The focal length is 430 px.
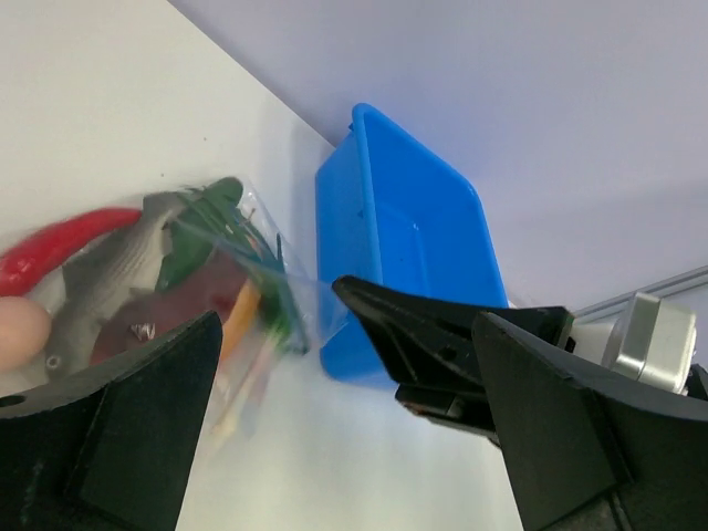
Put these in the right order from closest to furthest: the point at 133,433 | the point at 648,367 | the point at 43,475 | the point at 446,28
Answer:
the point at 43,475, the point at 133,433, the point at 648,367, the point at 446,28

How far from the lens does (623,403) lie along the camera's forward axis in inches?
2.89

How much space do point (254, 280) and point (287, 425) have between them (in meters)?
0.153

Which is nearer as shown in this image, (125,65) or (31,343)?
(31,343)

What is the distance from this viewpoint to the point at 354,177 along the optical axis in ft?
1.758

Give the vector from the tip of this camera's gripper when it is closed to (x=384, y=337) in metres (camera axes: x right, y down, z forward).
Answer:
(0.020, 0.023, 0.120)

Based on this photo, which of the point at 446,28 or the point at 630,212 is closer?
the point at 446,28

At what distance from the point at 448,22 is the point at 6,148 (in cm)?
52.2

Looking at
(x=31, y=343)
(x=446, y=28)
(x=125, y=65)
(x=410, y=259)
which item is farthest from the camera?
(x=410, y=259)

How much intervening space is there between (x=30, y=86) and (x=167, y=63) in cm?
17.6

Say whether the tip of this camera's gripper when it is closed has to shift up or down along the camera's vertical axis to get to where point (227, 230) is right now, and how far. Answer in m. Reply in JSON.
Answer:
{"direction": "up", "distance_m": 0.057}

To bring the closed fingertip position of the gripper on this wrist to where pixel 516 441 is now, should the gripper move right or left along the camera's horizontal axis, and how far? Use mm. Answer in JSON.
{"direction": "right", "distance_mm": 45}

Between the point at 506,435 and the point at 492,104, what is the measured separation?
0.630 metres

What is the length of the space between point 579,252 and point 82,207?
2.794 feet

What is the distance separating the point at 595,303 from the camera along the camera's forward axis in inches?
38.91

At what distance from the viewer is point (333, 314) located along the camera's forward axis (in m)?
0.509

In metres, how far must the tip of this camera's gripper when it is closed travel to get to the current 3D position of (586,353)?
0.133

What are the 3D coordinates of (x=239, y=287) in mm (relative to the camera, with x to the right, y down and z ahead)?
(-113, 17, 420)

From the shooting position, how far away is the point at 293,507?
1.350 feet

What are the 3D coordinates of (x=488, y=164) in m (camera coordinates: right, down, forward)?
(0.227, -0.180, 0.736)

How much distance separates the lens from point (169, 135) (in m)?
0.494

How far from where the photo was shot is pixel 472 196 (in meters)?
0.746

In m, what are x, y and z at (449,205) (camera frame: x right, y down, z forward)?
(0.166, -0.114, 0.761)

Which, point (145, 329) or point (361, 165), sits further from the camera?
point (361, 165)

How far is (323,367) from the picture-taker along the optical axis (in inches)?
20.10

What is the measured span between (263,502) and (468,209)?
55.3 centimetres

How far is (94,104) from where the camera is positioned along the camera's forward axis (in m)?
0.441
